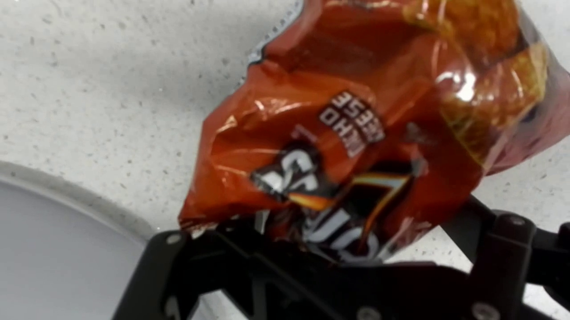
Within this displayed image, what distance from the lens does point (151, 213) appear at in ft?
0.580

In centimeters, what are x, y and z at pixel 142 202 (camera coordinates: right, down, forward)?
(-7.8, 2.5, 17.4)

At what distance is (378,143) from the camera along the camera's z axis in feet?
0.302

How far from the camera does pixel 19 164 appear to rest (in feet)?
0.551

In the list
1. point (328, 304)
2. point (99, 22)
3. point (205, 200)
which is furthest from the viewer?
point (99, 22)

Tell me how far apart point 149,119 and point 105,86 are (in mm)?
23

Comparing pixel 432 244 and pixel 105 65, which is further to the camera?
pixel 432 244

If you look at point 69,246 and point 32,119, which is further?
point 69,246

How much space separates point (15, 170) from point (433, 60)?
0.661ft

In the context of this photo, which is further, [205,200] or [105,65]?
[105,65]

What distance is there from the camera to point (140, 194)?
0.172 meters

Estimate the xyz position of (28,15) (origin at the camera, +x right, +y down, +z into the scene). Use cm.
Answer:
(-10.8, -5.8, 13.5)

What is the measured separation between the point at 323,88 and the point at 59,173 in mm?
154

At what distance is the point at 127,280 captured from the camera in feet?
0.643

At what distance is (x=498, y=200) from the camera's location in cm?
16.0

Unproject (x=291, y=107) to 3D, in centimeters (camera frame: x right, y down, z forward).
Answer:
(0.1, -1.3, 8.9)

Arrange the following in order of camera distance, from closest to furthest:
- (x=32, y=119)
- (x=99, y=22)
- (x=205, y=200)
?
(x=205, y=200) < (x=99, y=22) < (x=32, y=119)

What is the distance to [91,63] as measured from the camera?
142 millimetres

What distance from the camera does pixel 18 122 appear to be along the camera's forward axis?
157 millimetres

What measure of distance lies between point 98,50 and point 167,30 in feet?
0.107

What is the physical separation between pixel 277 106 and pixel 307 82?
0.41 inches

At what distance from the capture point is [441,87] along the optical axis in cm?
8.4

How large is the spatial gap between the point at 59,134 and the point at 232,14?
4.12 inches
